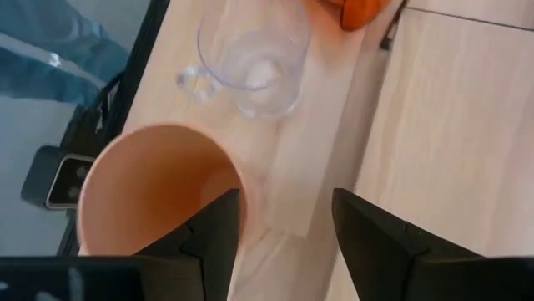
Q: Is the peach tumbler located at [158, 188] on the left or right of the gripper as seen in the photo?
A: left
Q: Quick check: fingertips to the peach tumbler located at [158, 188], along the approach axis, how far, in m? A rough figure will do. Leave out the unit.
A: 0.05
